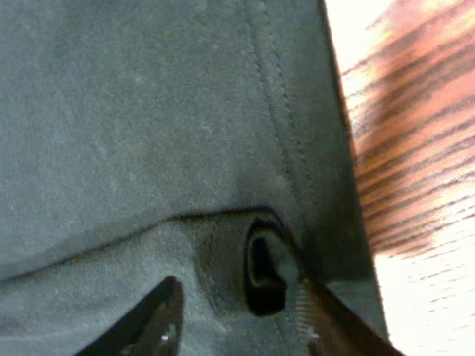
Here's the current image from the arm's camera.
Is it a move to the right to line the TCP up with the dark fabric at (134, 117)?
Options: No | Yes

No

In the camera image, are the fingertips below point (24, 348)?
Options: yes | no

no

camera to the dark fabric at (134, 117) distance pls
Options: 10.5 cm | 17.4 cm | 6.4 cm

10.5 cm

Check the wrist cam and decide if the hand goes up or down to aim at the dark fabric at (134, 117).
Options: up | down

up

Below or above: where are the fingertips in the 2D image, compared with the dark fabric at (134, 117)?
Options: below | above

below

